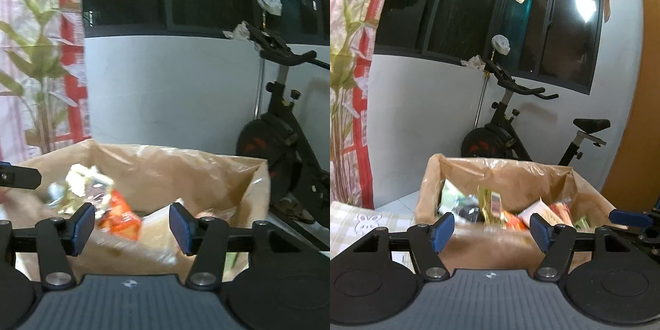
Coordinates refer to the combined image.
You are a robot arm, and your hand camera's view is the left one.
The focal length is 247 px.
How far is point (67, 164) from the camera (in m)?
0.379
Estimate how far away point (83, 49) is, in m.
0.844
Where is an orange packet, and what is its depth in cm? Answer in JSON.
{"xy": [120, 216], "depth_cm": 29.7}
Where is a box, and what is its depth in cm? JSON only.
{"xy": [258, 193], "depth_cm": 22.0}
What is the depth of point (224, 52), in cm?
133.2
